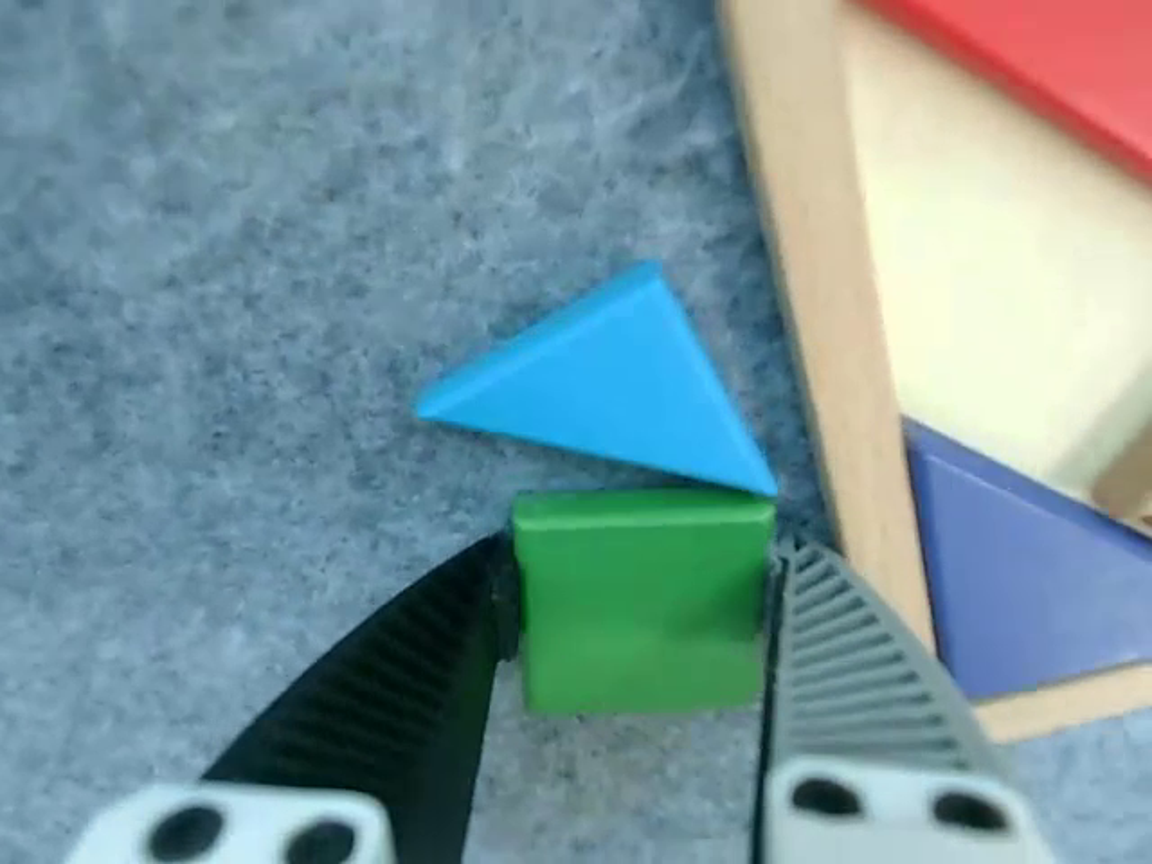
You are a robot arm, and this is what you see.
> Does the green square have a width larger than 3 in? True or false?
False
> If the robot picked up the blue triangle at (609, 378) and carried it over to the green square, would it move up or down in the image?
Down
